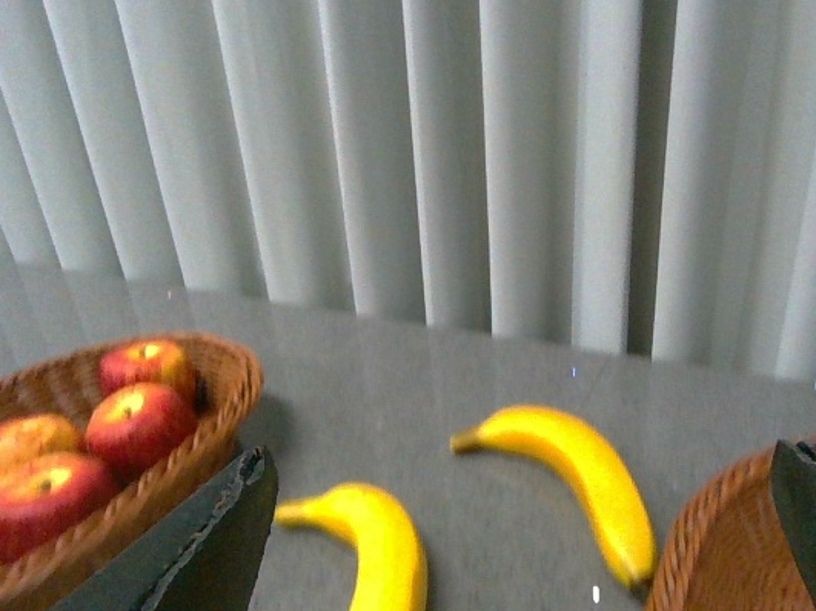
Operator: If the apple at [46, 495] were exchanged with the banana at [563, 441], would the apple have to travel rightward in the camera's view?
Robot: yes
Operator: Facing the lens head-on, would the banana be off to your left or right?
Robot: left
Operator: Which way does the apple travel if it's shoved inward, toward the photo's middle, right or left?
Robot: right
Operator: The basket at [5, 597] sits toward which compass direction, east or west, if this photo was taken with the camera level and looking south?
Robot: east
